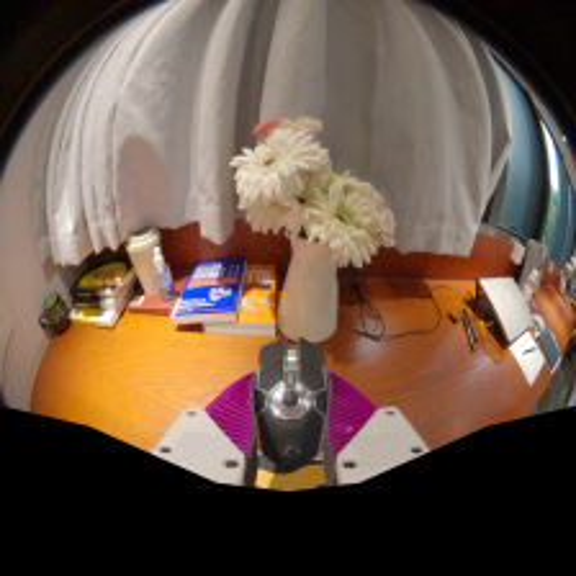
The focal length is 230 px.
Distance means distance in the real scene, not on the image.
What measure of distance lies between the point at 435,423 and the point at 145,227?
0.726 m

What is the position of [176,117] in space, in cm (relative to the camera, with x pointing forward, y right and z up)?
(31.6, -23.4, 35.4)

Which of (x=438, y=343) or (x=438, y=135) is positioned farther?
(x=438, y=343)

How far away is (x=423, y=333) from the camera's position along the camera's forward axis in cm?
46.7

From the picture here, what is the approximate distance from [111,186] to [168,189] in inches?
5.32

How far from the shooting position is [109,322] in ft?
1.357

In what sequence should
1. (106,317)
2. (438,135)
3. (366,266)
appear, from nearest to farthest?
(438,135) < (106,317) < (366,266)

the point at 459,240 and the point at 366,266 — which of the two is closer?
the point at 459,240

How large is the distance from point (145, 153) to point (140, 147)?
1.8cm

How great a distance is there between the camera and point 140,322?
1.491ft

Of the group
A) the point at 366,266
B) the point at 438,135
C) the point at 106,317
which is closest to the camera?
the point at 438,135

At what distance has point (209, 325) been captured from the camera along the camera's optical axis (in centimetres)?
43.6

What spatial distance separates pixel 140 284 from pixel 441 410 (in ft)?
2.571

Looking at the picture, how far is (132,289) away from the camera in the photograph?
1.691 feet

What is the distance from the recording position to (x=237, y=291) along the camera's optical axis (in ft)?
1.544

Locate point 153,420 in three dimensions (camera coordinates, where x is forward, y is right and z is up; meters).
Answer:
(0.275, -0.229, -0.225)

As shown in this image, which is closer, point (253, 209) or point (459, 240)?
point (253, 209)

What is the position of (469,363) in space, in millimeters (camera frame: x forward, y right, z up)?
(376, 430, -182)

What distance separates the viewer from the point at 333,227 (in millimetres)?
248

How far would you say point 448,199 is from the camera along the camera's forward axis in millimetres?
372

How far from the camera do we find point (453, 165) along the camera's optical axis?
0.338m

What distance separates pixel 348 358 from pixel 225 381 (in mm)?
236

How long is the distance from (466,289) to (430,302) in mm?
250
